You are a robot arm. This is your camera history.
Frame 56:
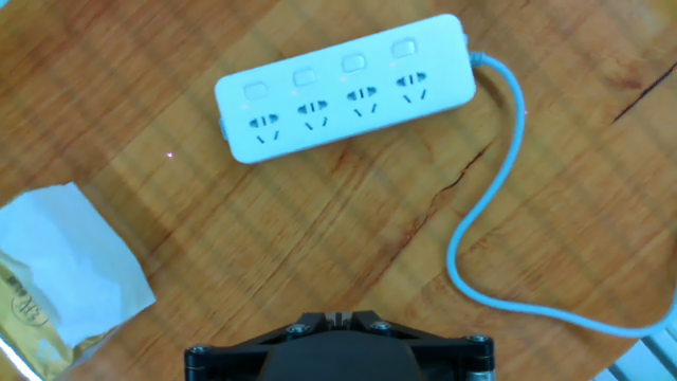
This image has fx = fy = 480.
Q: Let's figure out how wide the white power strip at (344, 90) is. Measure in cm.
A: 7.4cm.
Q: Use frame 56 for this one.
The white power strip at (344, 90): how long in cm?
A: 21.0cm.
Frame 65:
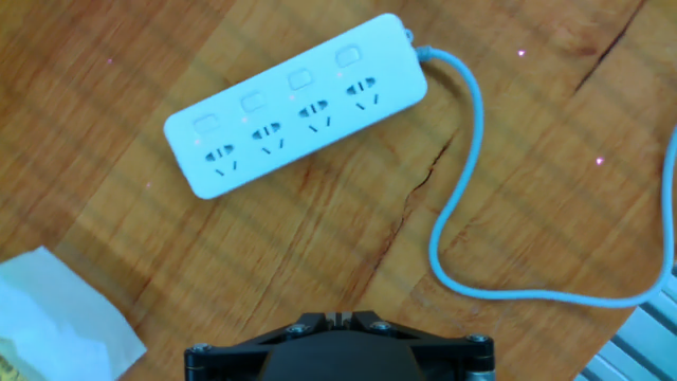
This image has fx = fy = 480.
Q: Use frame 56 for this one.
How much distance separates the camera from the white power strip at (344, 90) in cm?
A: 39.6cm.
